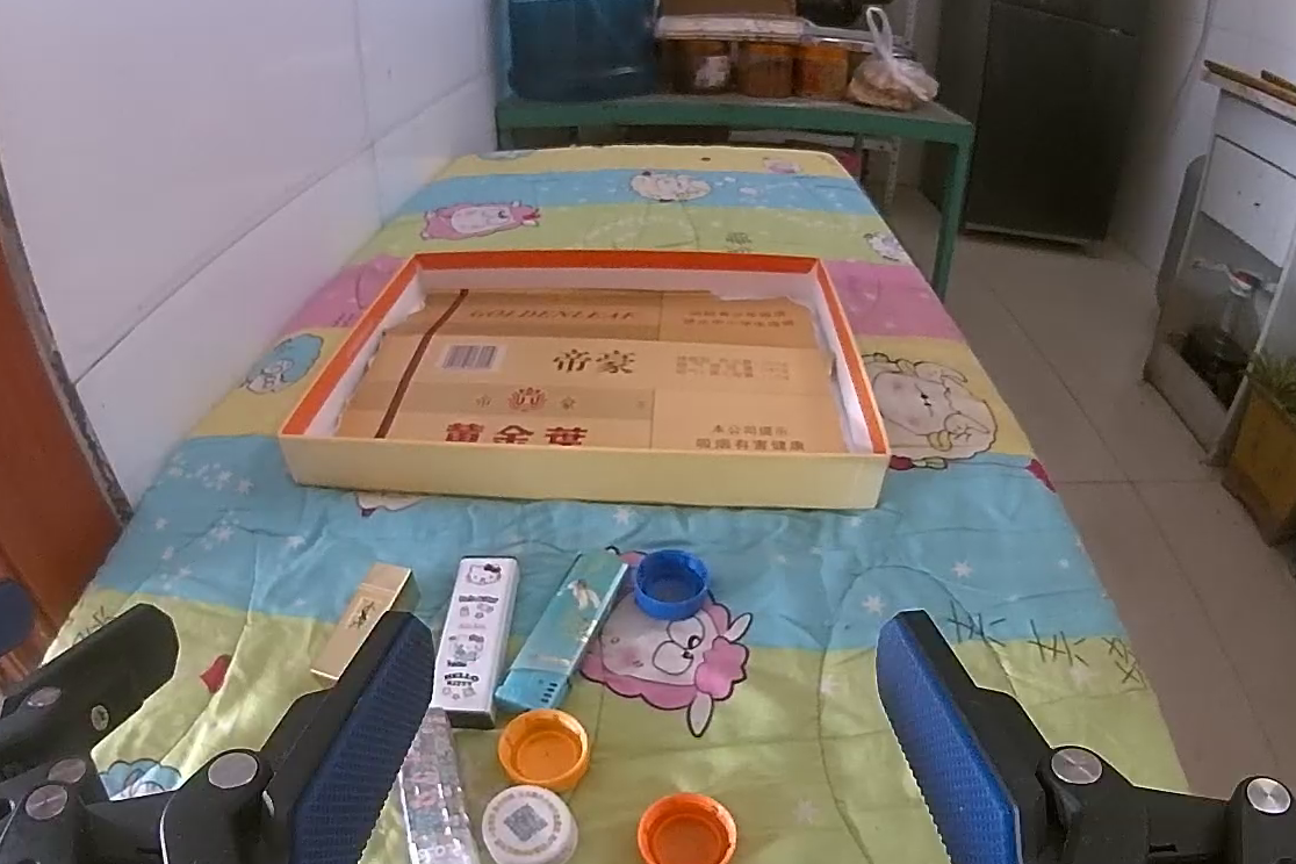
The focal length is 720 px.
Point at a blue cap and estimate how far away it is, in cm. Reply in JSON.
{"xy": [671, 583], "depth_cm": 29.5}
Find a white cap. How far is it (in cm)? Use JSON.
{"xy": [532, 829], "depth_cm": 19.8}
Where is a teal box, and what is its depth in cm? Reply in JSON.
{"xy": [564, 630], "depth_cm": 26.7}
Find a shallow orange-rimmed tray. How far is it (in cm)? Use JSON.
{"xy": [582, 475], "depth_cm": 32.5}
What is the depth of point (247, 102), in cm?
41.8
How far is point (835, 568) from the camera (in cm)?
30.5
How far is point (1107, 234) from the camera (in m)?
2.088
